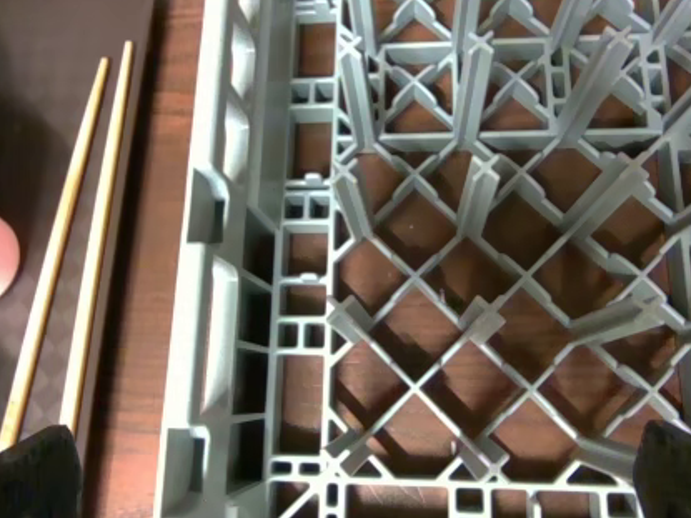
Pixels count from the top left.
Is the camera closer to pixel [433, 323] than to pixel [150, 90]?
yes
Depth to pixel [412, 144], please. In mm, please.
291
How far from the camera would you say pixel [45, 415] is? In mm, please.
291
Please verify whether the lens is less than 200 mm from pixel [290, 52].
no
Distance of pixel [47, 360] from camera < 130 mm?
no
